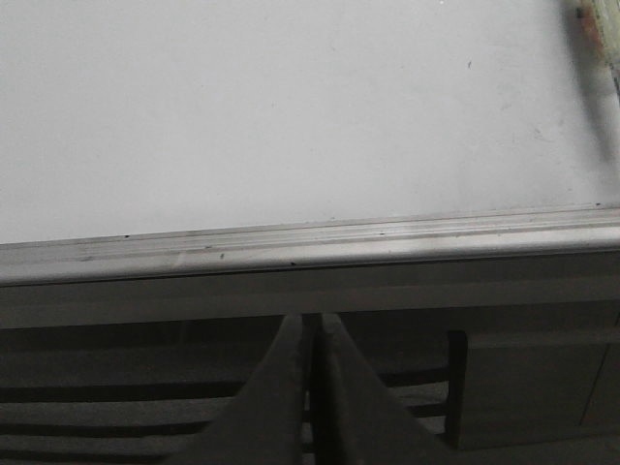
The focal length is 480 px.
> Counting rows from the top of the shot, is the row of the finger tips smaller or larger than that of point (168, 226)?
Larger.
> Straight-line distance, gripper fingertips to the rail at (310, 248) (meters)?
0.103m.
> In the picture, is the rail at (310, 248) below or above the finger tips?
Above.
